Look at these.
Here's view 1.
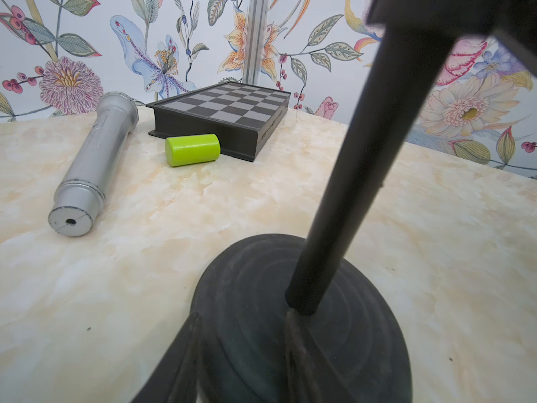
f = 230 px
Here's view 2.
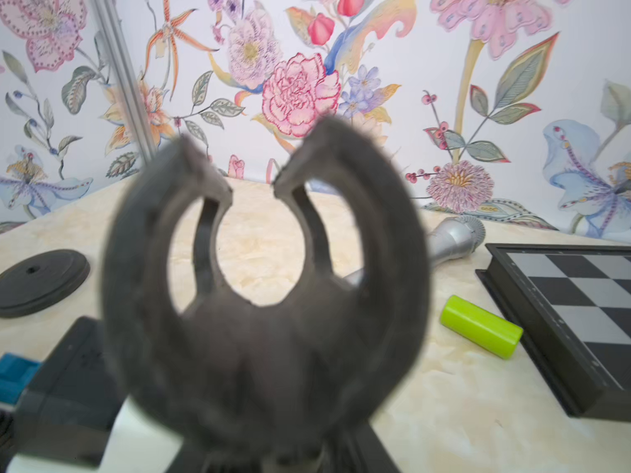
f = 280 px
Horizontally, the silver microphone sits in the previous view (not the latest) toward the left.
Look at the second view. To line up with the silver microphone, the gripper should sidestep right.
